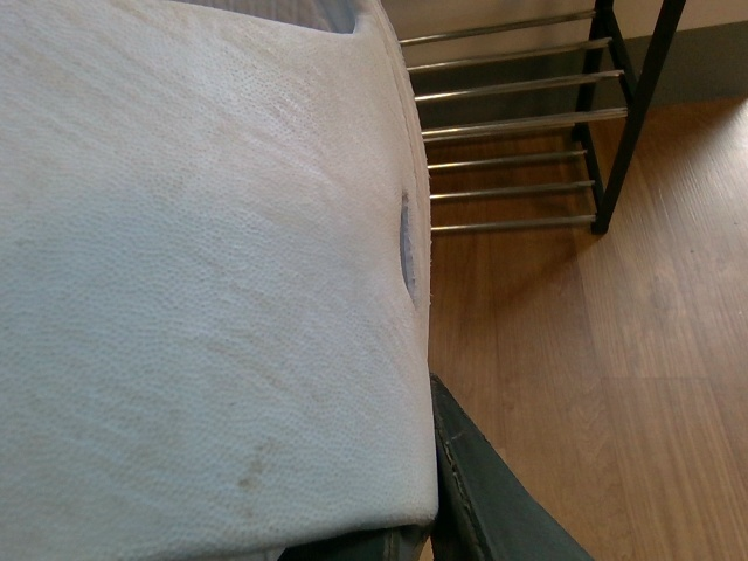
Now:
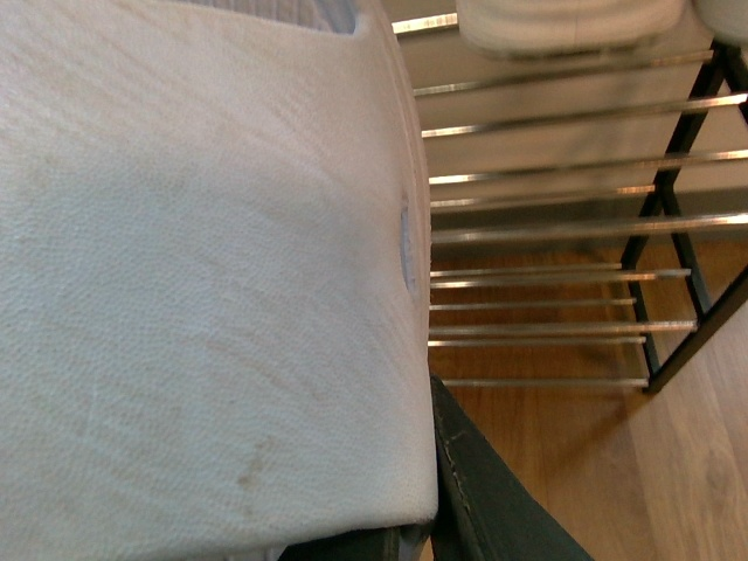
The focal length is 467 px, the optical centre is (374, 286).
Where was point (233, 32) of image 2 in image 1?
moved
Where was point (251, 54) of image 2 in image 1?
moved
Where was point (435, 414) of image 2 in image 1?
on the gripper
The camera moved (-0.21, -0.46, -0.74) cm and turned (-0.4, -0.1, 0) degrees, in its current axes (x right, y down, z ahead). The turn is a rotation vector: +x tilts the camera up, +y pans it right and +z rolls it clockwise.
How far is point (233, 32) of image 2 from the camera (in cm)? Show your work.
Match in image 1: it moved, so can't triangulate
Depth ≈ 6.6 cm
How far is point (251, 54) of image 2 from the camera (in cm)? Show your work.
Match in image 1: it moved, so can't triangulate
Depth ≈ 6.6 cm
